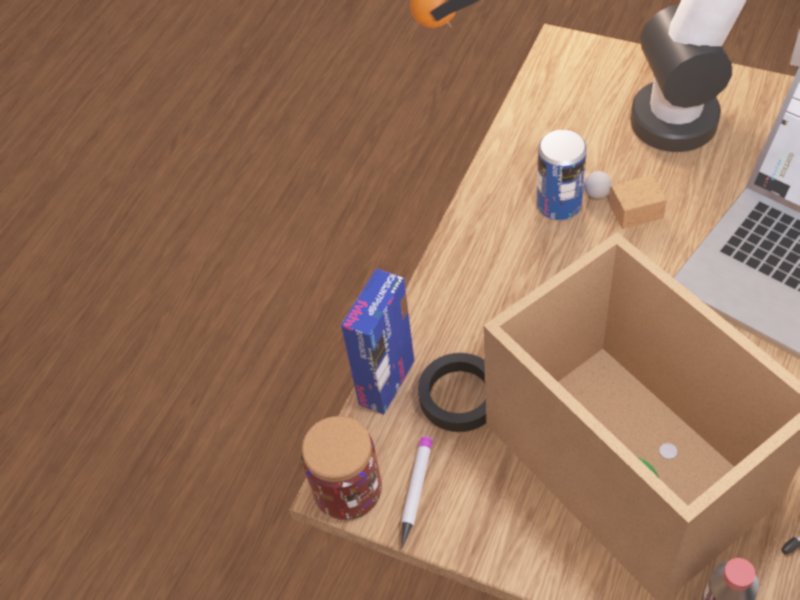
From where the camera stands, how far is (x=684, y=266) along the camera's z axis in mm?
1440

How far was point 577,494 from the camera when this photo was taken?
1.205 m

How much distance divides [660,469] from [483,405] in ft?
0.743

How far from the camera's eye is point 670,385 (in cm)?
128.8

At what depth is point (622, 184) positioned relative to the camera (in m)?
1.498

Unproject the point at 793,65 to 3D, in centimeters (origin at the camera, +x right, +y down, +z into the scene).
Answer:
(103.4, -61.6, 278.4)

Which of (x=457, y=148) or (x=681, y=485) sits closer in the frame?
(x=681, y=485)

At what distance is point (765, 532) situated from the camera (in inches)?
48.09

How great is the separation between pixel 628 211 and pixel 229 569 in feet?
3.628

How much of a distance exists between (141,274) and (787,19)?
6.076 ft

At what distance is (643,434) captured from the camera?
4.281ft

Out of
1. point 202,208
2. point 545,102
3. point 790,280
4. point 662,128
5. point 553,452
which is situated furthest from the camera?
point 202,208

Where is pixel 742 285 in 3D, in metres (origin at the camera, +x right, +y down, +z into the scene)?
(0.457, -0.019, 1.414)

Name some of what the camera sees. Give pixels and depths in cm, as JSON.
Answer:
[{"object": "can", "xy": [560, 174], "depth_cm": 143.9}, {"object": "marker", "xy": [415, 487], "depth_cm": 127.4}]

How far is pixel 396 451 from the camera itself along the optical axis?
132.2 centimetres

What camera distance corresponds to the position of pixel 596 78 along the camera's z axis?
1687 millimetres

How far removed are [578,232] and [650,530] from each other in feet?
1.747

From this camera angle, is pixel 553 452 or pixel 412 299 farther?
pixel 412 299
